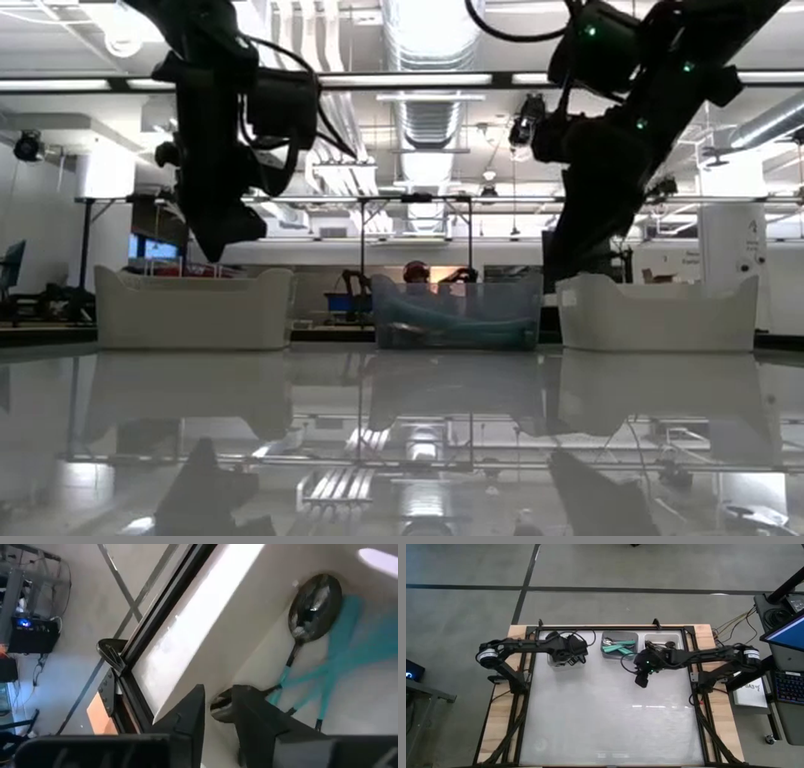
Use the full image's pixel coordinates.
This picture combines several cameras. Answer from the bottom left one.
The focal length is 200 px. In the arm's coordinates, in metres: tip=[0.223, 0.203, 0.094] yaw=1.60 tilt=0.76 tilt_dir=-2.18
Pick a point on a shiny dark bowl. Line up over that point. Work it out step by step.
Shiny dark bowl: pixel (316, 605)
Where the gripper would land: (278, 684)
Error right in the image ≈ 0.038 m
Error up in the image ≈ 0.063 m
Image right, in the arm's axes = (cos(yaw), sin(yaw)) = (cos(1.60), sin(1.60)) = (-0.029, 1.000)
Image up, in the arm's axes = (-sin(yaw), cos(yaw)) = (-1.000, -0.029)
Move = error right · image right + error up · image up = 0.038 · (-0.029, 1.000) + 0.063 · (-1.000, -0.029) = (-0.064, 0.036) m
New position = tip + move = (0.223, 0.203) + (-0.064, 0.036) = (0.159, 0.239) m
Distance to move = √((-0.064)² + 0.036²) = 0.073 m
Already lined up (within 0.02 m)? 0.073 ≥ 0.02, so no
